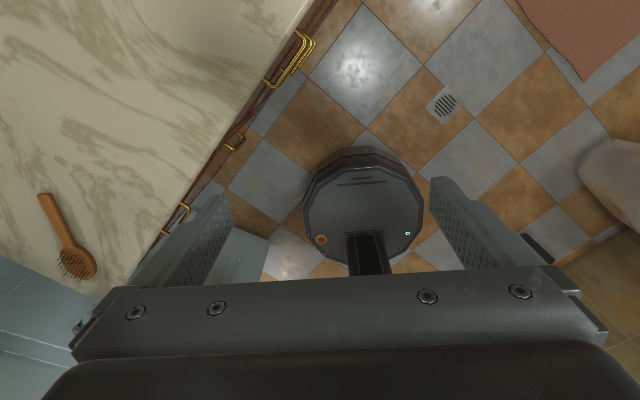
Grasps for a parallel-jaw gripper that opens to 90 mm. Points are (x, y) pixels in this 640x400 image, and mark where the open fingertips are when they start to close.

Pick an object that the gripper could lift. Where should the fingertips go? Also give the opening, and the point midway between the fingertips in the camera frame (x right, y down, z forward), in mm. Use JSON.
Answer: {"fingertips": [[52, 233], [80, 230]], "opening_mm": 61, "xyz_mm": [-498, 63, 574]}

